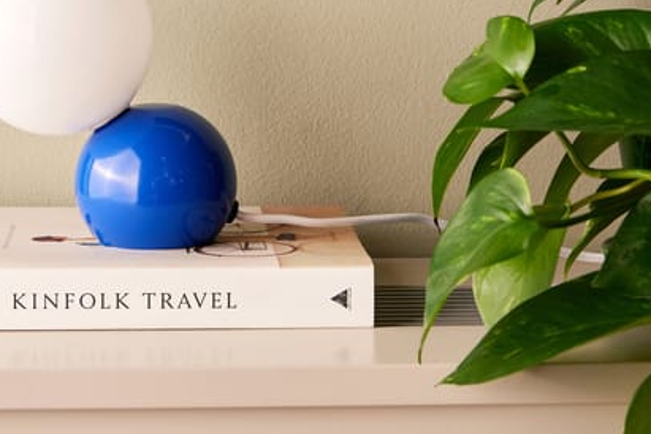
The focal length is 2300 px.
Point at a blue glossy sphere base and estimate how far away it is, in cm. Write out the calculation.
Pixel: (156, 179)
Edges: (75, 181), (236, 179)
Size in pixels = sqrt((236 - 75)^2 + (181 - 179)^2) = 161 px
True size: about 9.5 cm
Distance = focal length * true size / size in pixels = 2300 * 9.5 / 161 = 135.7 cm
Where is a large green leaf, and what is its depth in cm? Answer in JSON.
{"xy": [559, 328], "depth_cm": 116.7}
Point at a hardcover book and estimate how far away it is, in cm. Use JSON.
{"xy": [113, 279], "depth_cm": 132.4}
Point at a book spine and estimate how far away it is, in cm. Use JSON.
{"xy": [118, 298], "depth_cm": 132.3}
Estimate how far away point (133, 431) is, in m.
1.262
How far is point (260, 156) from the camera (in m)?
1.557
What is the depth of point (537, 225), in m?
1.198
